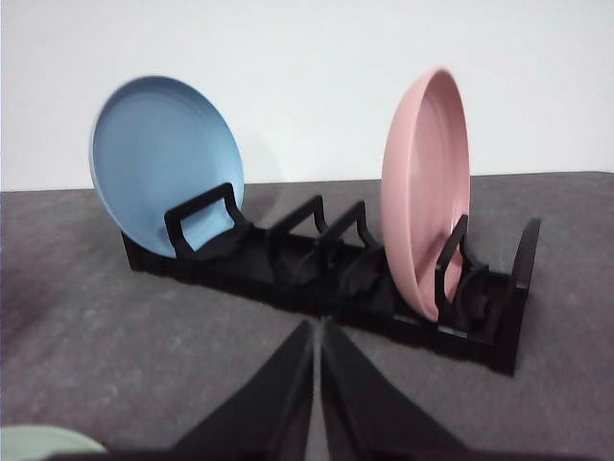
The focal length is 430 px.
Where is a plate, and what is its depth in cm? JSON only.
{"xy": [425, 172], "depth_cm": 38.4}
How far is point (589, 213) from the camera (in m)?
0.565
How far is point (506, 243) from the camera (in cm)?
50.5
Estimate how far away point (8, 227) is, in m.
0.626
